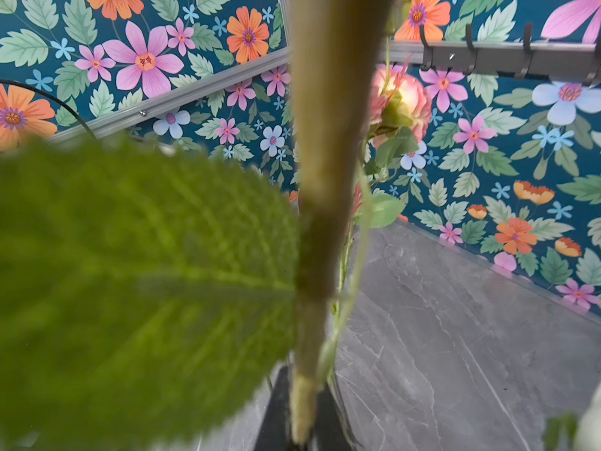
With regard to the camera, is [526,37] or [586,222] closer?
[526,37]

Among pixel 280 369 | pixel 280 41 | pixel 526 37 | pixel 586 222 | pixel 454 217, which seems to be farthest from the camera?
pixel 280 41

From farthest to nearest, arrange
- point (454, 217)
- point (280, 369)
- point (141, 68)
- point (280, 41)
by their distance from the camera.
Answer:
point (280, 41) → point (454, 217) → point (141, 68) → point (280, 369)

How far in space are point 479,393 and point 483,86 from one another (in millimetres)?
477

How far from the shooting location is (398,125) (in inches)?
9.79

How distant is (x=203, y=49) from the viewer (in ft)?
2.13

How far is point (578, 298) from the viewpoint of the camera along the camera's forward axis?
54.0 centimetres

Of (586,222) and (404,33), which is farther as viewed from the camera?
(404,33)

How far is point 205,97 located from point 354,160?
2.467 feet

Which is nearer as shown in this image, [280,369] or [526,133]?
[280,369]

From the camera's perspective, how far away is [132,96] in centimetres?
60.0

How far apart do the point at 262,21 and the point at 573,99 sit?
642 millimetres

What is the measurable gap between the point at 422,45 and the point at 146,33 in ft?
1.77

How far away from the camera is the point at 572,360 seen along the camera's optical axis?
19.50 inches

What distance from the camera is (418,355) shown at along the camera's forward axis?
539mm

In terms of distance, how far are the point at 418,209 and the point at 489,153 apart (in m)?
0.22

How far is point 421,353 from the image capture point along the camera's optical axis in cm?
54.2

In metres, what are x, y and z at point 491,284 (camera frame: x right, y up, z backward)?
(0.401, -0.115, -0.621)

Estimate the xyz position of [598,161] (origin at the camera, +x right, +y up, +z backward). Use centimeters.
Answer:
(43.5, 8.8, -42.9)

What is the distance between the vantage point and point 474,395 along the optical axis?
0.48 metres

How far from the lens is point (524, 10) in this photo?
1.318 ft

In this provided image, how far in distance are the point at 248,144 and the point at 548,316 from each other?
2.553 ft

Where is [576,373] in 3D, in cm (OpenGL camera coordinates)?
(44.3, -22.3, -48.1)
